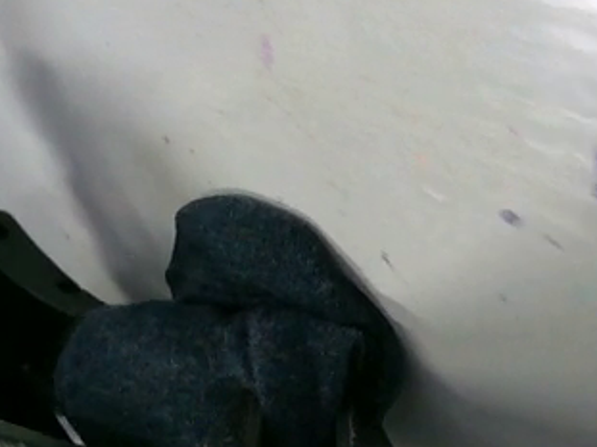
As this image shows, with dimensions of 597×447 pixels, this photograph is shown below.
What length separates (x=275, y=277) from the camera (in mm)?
140

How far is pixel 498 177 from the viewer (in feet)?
0.30

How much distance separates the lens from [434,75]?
0.09 metres

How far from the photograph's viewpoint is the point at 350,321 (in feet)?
0.43

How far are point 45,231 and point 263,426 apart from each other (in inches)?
9.59

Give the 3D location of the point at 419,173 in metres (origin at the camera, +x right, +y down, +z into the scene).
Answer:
(0.017, -0.007, 0.105)

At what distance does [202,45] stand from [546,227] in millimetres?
77

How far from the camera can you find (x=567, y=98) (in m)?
0.08

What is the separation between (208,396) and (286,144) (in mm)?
51

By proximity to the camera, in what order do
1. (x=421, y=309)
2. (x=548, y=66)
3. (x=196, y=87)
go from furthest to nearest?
(x=196, y=87)
(x=421, y=309)
(x=548, y=66)

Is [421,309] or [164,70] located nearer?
[421,309]

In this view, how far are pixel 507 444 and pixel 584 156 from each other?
5.5 cm

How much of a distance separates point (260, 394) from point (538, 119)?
0.07m

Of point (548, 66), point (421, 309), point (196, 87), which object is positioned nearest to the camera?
point (548, 66)

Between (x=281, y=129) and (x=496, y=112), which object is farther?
(x=281, y=129)

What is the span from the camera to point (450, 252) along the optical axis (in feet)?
0.35

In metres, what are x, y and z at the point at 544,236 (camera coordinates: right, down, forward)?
(0.030, 0.002, 0.090)

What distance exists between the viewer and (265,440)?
12.1cm

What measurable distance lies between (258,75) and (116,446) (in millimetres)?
85

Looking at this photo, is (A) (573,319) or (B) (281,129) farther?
(B) (281,129)

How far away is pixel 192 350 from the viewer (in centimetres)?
14.8

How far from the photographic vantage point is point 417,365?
128mm

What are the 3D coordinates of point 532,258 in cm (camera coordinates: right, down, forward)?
(2.9, 0.4, 9.3)
